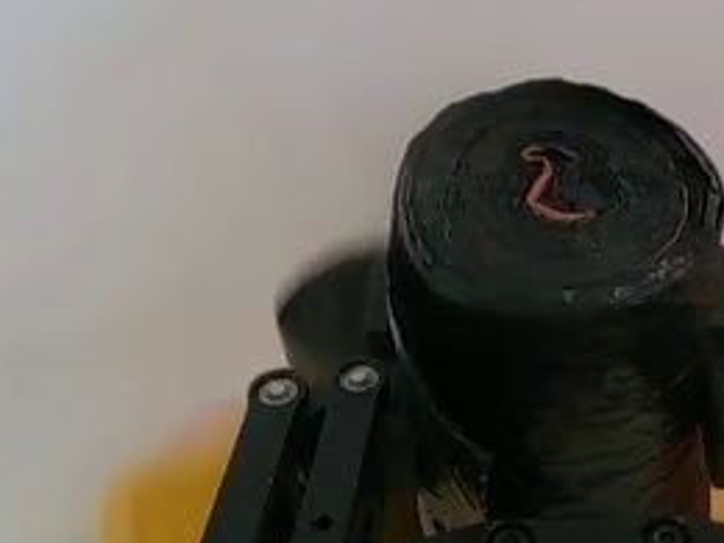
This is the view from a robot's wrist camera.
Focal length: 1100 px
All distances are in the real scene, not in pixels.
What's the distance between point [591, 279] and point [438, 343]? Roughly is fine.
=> 2 centimetres
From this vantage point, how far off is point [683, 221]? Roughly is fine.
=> 14 centimetres
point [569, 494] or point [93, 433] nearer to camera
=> Point [569, 494]
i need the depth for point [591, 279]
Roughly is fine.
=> 13 centimetres
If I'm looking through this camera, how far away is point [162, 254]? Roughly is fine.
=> 34 centimetres
